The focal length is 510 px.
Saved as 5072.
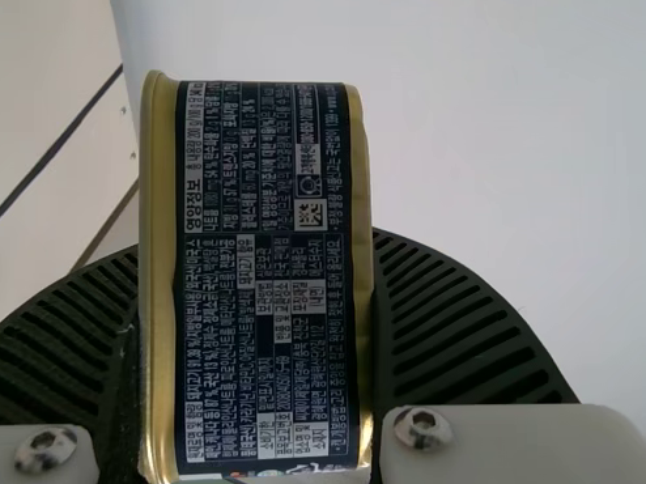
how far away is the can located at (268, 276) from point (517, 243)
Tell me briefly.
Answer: 75.1 cm or so.
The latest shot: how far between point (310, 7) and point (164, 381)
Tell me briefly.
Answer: Around 59.5 cm.
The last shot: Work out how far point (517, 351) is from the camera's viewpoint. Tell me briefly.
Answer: About 8.8 cm from the camera.
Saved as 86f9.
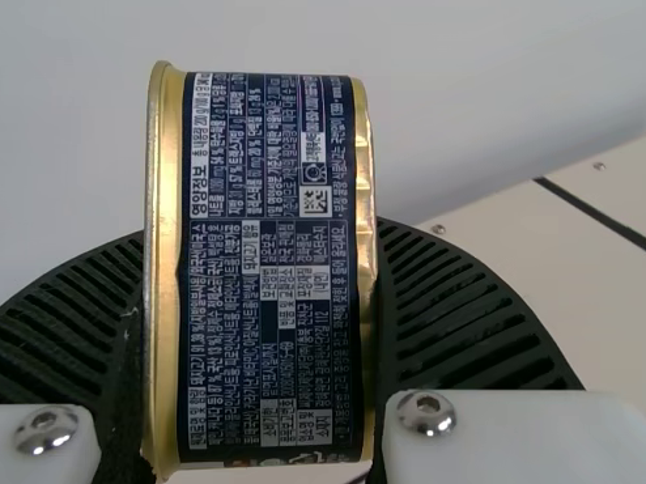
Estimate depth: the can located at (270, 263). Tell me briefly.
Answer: Around 10.3 cm.
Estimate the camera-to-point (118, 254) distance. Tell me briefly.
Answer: It's roughly 11.2 cm from the lens.
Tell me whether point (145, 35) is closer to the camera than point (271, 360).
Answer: no
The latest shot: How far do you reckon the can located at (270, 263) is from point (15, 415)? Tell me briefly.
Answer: Straight line: 5.1 cm.
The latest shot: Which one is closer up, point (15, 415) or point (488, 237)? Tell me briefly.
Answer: Point (15, 415) is the nearer one.
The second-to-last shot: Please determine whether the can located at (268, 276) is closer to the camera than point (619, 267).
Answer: yes
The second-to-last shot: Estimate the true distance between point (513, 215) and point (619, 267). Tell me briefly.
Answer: Just about 17.8 cm.
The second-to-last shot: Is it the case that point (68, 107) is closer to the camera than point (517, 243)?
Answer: yes
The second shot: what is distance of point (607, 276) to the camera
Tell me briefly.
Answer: The camera is 48.1 cm from point (607, 276).
